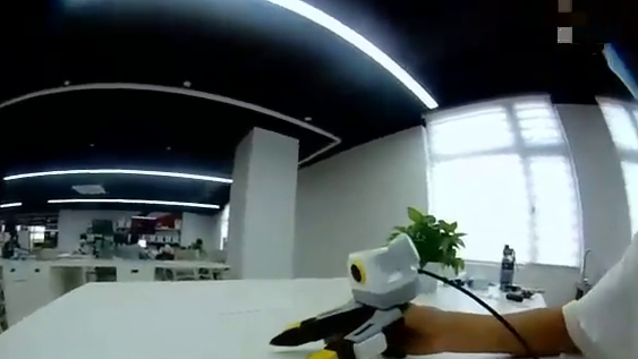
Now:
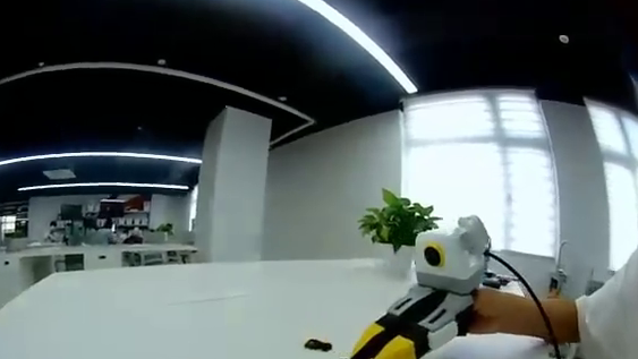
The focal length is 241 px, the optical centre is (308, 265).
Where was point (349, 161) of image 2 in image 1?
[376, 179]
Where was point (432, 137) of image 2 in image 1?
[455, 151]
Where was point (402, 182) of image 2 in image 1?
[429, 199]
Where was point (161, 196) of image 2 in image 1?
[192, 214]
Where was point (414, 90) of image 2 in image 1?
[434, 105]
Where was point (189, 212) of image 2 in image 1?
[221, 231]
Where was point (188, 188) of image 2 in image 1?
[219, 207]
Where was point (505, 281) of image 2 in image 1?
[529, 294]
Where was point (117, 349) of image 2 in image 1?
[160, 349]
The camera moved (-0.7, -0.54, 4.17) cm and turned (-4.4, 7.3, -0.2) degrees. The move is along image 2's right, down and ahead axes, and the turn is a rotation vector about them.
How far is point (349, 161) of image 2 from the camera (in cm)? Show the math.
In image 1: (376, 179)
Lens distortion: too large to triangulate
Estimated depth ≈ 278.9 cm
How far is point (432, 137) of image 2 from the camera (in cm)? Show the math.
In image 1: (455, 151)
Lens distortion: too large to triangulate
Estimated depth ≈ 212.6 cm
